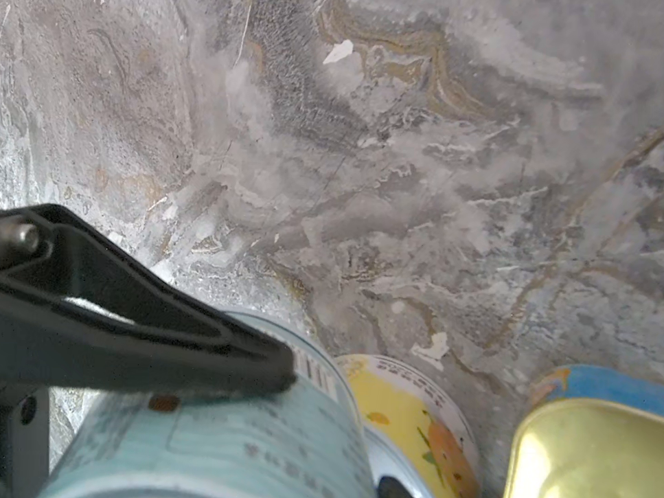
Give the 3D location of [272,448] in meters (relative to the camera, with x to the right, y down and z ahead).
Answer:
(-0.009, 0.029, 0.071)

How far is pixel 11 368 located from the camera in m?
0.064

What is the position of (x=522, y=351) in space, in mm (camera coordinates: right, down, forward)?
(61, 33, 187)

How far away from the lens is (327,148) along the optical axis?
0.680 feet

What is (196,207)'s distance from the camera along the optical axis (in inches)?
9.16

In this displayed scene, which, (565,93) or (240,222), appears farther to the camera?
(240,222)

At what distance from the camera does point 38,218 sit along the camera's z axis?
0.099 meters

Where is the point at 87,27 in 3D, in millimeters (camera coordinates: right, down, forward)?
(-150, -131, 256)

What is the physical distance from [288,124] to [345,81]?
0.029 metres

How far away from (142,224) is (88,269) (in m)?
0.151

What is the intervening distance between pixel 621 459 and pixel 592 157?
86 millimetres

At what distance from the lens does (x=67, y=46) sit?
263 mm

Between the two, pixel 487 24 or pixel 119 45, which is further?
pixel 119 45

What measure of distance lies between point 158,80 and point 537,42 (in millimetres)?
169

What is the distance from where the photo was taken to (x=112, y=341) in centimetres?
7.3

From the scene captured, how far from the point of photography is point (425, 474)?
0.461 feet

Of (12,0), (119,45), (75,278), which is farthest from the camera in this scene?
(12,0)

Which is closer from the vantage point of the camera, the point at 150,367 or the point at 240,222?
the point at 150,367

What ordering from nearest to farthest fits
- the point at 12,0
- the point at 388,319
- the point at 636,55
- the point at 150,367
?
the point at 150,367 → the point at 636,55 → the point at 388,319 → the point at 12,0

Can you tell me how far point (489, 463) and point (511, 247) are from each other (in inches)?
2.88

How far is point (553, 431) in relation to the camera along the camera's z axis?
139 mm

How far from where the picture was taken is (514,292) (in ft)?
0.614

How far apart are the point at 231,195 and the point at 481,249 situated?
0.108 m
